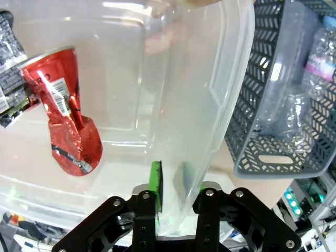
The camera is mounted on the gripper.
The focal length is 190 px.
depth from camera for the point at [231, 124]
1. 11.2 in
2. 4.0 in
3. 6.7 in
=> 1
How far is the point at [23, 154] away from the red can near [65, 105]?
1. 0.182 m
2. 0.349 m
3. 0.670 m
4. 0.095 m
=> 1
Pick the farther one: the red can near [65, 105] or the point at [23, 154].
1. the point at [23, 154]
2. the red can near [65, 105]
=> 1
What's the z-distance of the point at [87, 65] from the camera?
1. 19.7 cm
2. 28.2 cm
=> 1
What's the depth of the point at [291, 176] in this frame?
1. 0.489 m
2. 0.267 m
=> 2
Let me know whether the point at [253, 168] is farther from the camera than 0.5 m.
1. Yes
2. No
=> 2
